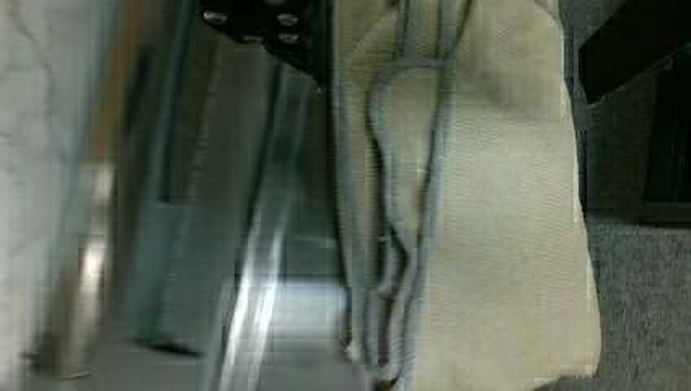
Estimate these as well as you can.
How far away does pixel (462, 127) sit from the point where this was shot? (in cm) Its depth is about 20.5cm.
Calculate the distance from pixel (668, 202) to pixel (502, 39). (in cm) Looks like 16.1cm.
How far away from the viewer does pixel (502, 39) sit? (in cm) Estimated at 22.3cm.
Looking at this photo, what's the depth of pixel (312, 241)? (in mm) Around 212mm.
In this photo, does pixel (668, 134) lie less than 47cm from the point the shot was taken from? Yes
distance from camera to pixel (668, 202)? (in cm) Roughly 29.9cm.
